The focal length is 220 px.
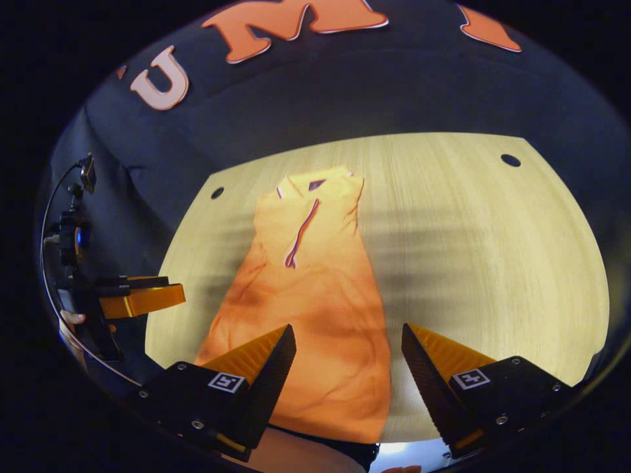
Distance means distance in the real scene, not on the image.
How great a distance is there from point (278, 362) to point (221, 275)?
1.260 ft

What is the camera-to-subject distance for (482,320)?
0.206m

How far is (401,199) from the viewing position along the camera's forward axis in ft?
1.243

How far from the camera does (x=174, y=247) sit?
1.932 feet

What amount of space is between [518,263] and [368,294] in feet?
0.875

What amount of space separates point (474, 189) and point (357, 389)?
1.510 ft

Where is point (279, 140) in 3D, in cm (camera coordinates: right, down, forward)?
(-12.2, -34.1, 59.4)

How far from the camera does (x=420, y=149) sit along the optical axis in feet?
1.478

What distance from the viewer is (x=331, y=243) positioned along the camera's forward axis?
36.8cm

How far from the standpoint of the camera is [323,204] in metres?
0.425

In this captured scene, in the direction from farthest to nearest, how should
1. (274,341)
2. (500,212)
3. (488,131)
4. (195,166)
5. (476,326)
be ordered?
(195,166) → (488,131) → (500,212) → (476,326) → (274,341)

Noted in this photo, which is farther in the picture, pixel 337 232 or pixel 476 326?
pixel 337 232

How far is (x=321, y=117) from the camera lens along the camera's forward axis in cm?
49.7

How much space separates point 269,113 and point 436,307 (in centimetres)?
63.7

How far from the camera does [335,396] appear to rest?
0.216m

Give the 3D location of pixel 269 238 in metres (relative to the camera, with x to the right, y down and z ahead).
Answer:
(-0.096, 0.005, 0.427)

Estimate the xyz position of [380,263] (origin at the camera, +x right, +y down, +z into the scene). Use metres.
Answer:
(0.103, 0.048, 0.321)

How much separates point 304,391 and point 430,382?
255mm

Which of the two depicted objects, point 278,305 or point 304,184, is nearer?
point 278,305

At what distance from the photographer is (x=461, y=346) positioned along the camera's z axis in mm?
86

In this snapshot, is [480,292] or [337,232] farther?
[337,232]

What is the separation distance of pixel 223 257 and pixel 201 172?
494mm

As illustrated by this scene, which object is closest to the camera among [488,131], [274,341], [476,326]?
[274,341]
